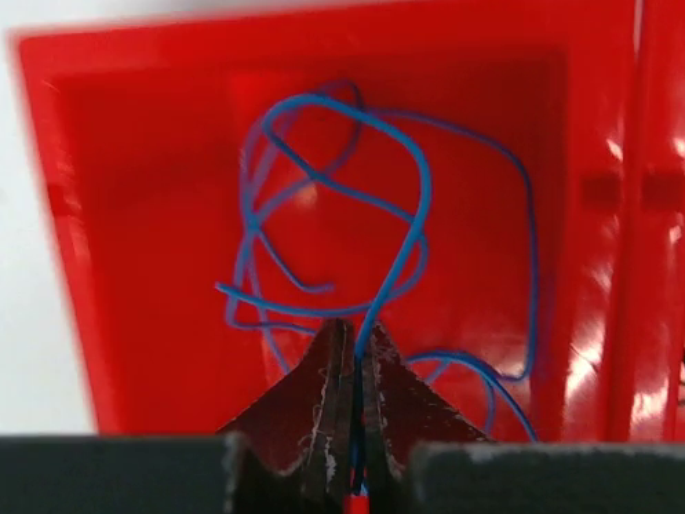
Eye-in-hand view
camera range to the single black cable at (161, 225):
not in the image
